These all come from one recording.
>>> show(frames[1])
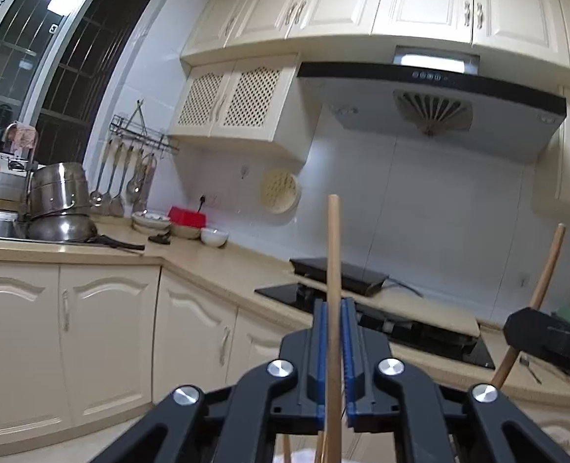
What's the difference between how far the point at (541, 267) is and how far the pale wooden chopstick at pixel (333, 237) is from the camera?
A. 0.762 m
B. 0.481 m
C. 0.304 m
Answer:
A
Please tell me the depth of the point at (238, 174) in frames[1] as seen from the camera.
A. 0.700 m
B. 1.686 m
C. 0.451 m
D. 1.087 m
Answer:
B
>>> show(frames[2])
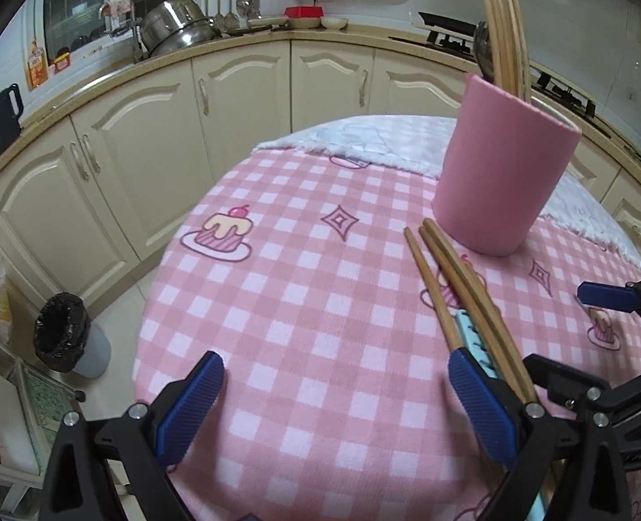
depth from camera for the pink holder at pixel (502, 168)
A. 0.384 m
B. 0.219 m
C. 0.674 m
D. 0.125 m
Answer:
D
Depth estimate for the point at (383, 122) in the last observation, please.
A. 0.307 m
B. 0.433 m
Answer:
A
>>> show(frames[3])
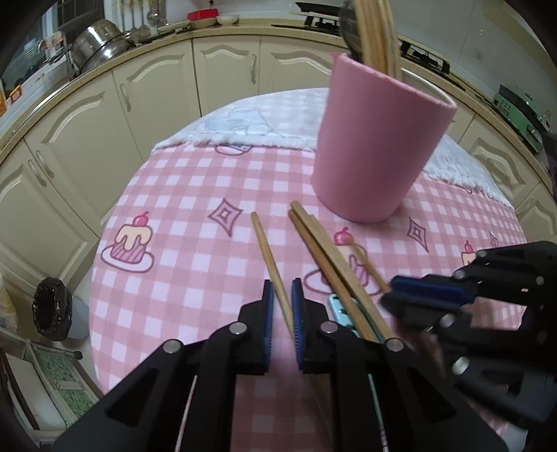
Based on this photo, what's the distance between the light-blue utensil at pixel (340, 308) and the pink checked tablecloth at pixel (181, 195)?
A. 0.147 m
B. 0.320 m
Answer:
A
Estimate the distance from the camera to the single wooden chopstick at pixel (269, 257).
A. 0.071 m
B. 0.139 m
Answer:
B
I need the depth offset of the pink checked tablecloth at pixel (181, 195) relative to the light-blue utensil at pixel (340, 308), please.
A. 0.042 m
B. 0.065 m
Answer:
A
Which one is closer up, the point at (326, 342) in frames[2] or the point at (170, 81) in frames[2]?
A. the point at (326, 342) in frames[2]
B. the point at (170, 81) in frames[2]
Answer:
A
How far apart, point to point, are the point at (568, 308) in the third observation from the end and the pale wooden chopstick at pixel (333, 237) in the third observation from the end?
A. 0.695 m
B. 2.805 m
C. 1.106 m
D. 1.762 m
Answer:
C
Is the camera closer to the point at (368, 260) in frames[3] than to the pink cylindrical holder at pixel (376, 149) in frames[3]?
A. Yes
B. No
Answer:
B
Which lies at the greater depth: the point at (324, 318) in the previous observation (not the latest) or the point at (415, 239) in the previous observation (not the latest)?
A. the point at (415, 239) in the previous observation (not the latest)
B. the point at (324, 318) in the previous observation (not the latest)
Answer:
A
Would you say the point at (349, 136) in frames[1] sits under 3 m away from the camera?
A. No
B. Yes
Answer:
B
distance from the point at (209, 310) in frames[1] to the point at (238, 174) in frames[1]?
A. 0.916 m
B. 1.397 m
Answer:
A
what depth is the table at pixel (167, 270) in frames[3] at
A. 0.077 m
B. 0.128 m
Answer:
B
